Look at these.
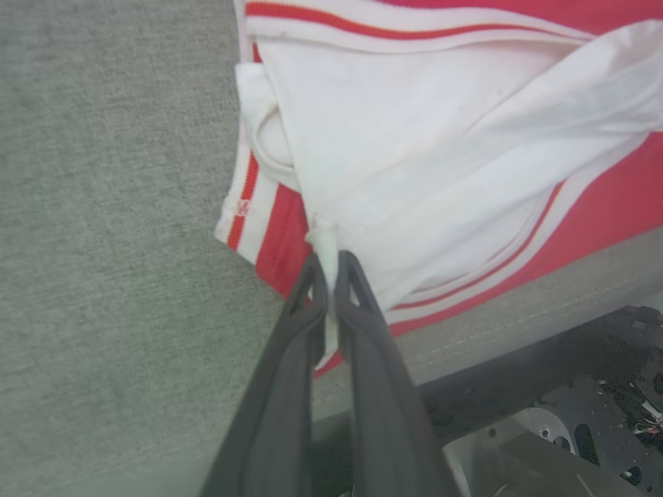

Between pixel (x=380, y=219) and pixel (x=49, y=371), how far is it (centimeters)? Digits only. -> 11.6
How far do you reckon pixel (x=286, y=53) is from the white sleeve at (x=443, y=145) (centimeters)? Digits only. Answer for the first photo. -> 5.9
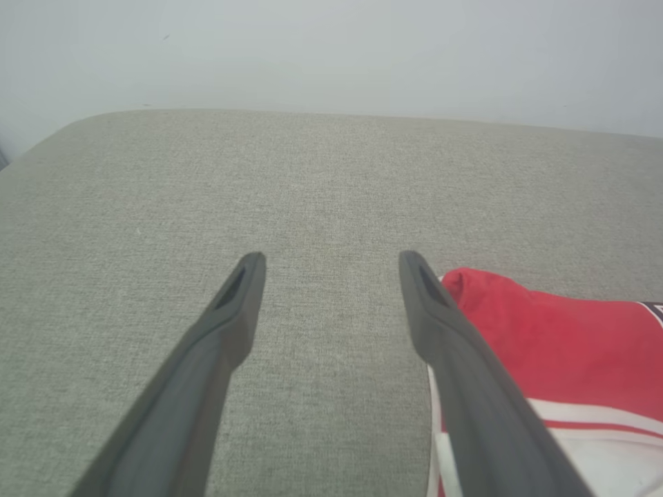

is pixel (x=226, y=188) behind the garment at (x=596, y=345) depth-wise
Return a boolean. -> true
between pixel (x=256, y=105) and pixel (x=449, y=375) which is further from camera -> pixel (x=256, y=105)
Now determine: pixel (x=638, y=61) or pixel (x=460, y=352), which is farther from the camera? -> pixel (x=638, y=61)
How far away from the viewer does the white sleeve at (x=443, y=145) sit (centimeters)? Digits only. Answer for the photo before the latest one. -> 11.1
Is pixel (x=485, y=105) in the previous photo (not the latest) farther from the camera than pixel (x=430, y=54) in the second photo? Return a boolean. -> false
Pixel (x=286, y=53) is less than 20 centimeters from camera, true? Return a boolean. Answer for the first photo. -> true
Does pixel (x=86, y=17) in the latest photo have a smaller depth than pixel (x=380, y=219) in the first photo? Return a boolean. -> false
